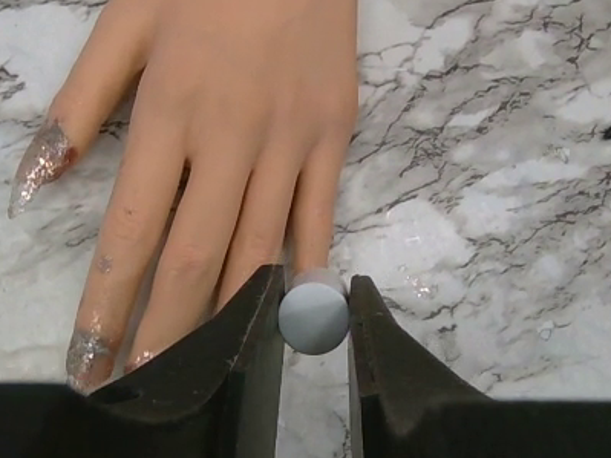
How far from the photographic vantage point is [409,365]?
8.8 cm

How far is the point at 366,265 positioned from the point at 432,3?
0.361 ft

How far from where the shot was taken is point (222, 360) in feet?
0.30

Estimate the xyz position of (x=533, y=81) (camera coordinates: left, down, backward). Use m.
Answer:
(-0.091, -0.059, -0.233)

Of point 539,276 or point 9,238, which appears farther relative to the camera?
point 539,276

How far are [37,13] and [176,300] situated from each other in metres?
0.12

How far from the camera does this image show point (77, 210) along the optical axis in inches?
7.67

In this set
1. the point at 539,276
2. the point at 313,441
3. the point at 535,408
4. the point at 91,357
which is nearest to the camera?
the point at 535,408

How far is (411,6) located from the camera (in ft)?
0.76

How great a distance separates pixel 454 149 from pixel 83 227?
13.2 centimetres

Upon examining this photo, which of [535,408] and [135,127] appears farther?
[135,127]

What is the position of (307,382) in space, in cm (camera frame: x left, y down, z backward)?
(-0.1, 4.9, -19.3)

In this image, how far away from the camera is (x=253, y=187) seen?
0.602ft

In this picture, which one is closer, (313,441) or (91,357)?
(91,357)

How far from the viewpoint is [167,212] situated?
0.18 metres

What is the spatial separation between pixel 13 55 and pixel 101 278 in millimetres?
89

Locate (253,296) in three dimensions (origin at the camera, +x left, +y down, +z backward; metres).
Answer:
(0.011, 0.014, -0.124)

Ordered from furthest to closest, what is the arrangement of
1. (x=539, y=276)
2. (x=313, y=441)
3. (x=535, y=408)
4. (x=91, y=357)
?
1. (x=539, y=276)
2. (x=313, y=441)
3. (x=91, y=357)
4. (x=535, y=408)

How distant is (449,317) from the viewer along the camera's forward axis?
0.20 metres

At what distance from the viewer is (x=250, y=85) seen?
177mm

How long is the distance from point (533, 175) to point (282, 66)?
0.11 m

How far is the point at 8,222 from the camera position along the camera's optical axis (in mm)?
191

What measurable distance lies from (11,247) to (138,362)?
56mm
